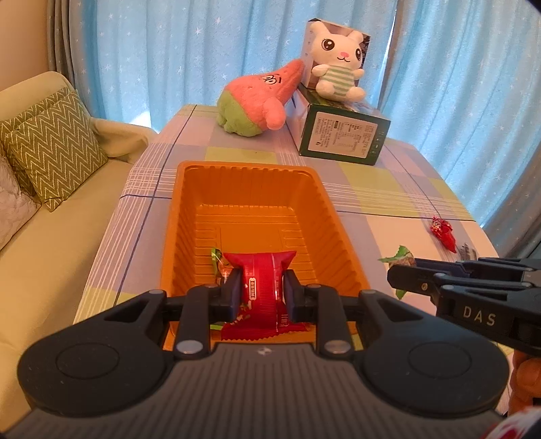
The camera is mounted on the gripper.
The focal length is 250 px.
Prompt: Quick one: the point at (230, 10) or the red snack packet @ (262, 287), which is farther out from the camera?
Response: I'd go with the point at (230, 10).

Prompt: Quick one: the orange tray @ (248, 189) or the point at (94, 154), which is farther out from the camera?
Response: I'd go with the point at (94, 154).

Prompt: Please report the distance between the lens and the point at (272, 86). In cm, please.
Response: The depth is 55.1 cm.

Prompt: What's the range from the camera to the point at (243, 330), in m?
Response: Its depth is about 0.129 m.

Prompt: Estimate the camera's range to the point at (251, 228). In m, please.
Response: The camera is 0.376 m from the point at (251, 228).

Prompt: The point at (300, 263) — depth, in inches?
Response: Estimated at 13.5 in.

